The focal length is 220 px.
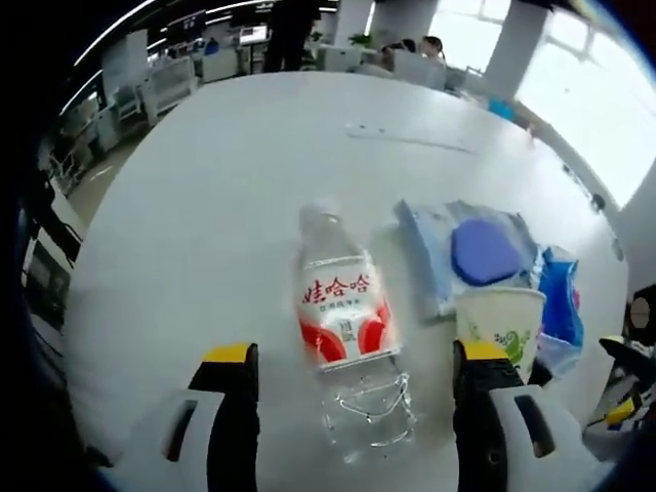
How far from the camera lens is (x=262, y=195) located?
210 millimetres

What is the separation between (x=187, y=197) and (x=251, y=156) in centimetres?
10.1

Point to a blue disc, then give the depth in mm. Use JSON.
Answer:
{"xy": [482, 252], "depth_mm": 196}

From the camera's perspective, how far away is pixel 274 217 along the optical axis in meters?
0.196

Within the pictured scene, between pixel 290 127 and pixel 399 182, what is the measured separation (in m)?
0.200

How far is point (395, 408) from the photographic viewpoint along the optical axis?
0.402 feet

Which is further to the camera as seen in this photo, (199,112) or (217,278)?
(199,112)

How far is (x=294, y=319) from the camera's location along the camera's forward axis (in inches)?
5.87

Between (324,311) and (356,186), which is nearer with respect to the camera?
(324,311)

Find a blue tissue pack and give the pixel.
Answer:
[559,313]

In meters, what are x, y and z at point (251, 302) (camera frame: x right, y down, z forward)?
(-0.074, 0.038, 0.149)

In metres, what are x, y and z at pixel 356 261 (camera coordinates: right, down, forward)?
(0.004, 0.005, 0.118)

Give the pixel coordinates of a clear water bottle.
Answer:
(340, 334)

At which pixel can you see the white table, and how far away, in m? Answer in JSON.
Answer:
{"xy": [236, 175], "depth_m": 0.222}

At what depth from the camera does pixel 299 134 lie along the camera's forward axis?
28.8cm

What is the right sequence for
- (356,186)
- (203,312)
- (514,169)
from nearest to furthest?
1. (203,312)
2. (356,186)
3. (514,169)

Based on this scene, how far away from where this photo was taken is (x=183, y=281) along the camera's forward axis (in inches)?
5.74

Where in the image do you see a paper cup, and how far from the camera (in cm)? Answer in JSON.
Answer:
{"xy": [499, 323], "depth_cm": 9.9}

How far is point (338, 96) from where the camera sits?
0.419 metres

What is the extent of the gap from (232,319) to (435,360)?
15.8 centimetres

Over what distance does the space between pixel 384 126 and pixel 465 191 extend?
0.189 metres

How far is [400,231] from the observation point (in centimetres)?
21.0
